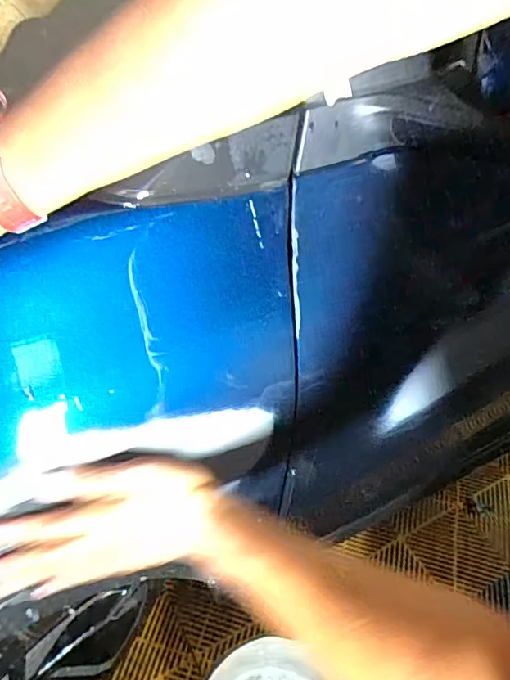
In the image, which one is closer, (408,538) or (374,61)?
(374,61)

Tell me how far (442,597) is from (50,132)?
0.355 metres

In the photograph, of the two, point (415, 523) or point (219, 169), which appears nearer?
point (219, 169)

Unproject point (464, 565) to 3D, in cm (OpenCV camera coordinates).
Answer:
(56.0, 60.7, 133.7)

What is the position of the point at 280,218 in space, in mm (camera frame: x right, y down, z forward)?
(20, -97, 419)

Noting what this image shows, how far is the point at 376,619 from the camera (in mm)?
284

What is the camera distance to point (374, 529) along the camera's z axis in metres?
1.361

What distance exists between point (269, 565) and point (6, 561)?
0.201 m

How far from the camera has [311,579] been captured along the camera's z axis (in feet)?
1.036

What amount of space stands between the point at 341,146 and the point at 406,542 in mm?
1194

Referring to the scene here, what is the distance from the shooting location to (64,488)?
372mm

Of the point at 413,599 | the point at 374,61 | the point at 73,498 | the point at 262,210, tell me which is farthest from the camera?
the point at 262,210

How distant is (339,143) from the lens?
1.393ft

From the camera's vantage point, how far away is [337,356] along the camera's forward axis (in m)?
0.550

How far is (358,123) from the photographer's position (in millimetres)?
421

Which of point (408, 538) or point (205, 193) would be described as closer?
point (205, 193)

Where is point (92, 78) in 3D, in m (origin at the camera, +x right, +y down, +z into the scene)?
(-0.081, -0.129, 0.261)

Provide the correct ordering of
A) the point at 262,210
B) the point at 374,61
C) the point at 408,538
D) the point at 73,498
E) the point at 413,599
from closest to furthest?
the point at 374,61 < the point at 413,599 < the point at 73,498 < the point at 262,210 < the point at 408,538

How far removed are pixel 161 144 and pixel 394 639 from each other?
0.983 feet

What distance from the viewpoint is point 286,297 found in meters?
0.436

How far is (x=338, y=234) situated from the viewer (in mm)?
479

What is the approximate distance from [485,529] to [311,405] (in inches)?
43.62

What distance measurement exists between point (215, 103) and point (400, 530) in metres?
1.328
